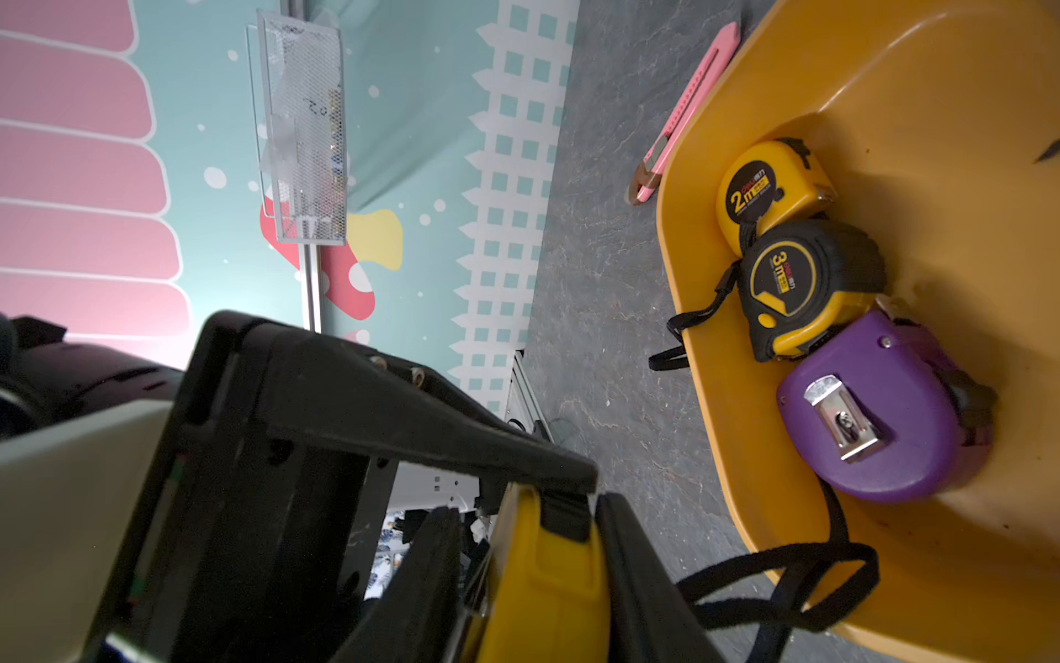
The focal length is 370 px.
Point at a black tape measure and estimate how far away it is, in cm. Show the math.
Pixel: (811, 282)
Opposite edges: (797, 220), (826, 339)
Apparent span = sqrt((826 - 797)**2 + (339 - 220)**2) = 122 px
Actual span ~ 5.9 cm
Distance = focal length * actual span / apparent span = 370 * 5.9 / 122 = 17.9 cm
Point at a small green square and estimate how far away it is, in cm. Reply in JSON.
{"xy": [535, 109], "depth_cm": 67.0}
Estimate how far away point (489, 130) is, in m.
0.665
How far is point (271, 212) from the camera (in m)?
0.632
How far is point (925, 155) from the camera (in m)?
0.172
